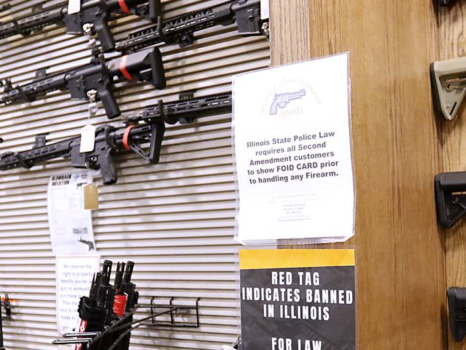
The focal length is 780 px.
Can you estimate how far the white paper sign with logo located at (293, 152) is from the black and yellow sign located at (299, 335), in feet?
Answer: 1.0 ft.
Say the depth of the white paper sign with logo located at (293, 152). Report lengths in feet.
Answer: 4.1 ft.
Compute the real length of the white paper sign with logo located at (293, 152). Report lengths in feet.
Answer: 0.9 ft.
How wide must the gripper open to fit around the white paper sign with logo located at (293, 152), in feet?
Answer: 0.6 ft.
